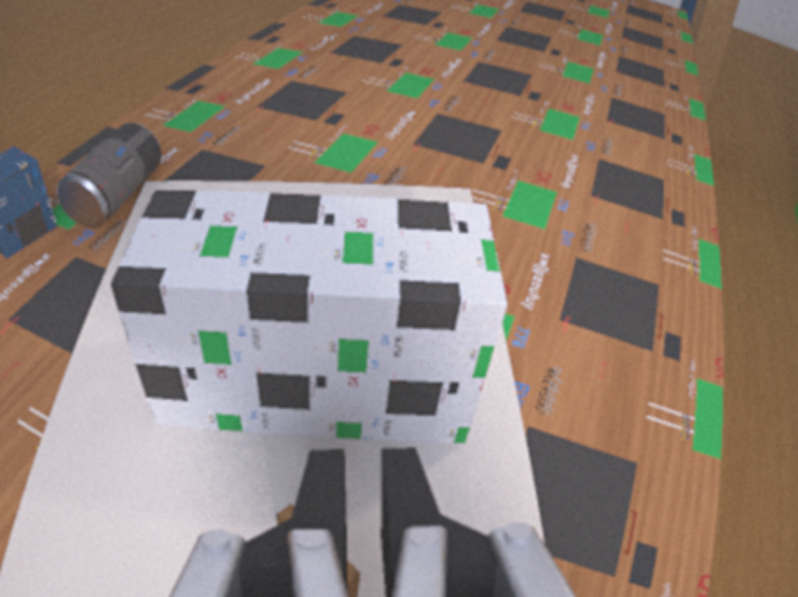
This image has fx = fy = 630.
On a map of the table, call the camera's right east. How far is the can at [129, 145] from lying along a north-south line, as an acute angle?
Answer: 9 degrees
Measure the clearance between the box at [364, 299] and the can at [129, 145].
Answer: 173 mm
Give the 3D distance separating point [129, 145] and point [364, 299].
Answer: 410 mm
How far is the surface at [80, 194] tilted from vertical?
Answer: 1 degree
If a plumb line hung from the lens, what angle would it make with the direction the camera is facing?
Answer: 47 degrees
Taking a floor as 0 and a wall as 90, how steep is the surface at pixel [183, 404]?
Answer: 90 degrees
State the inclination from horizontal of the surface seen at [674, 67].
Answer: 0 degrees
